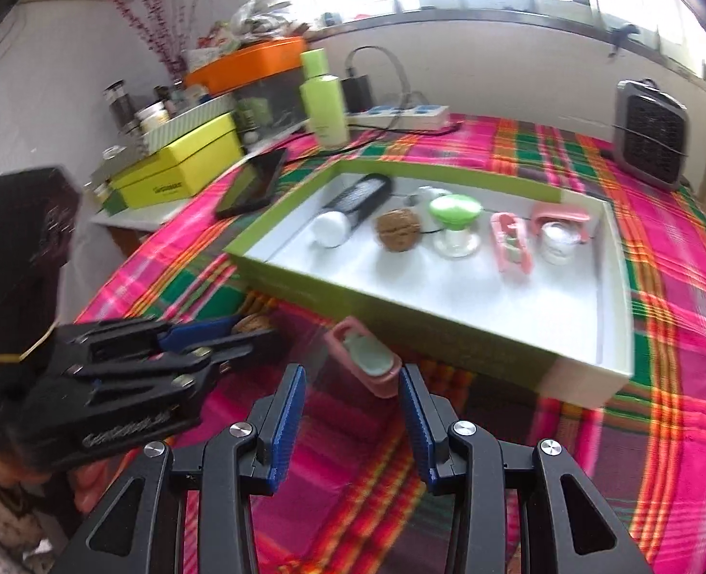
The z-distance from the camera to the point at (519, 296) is 16 centimeters.
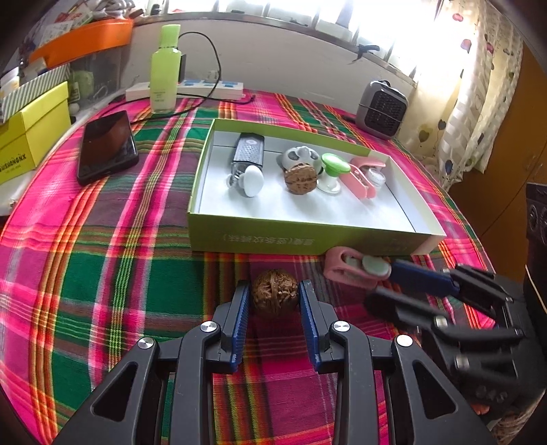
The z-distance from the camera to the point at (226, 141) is 22 centimeters.
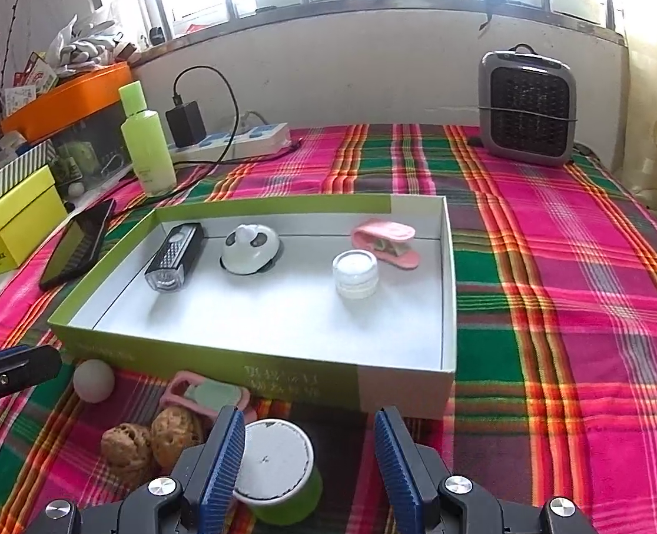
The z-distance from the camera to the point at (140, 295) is 25 centimeters.
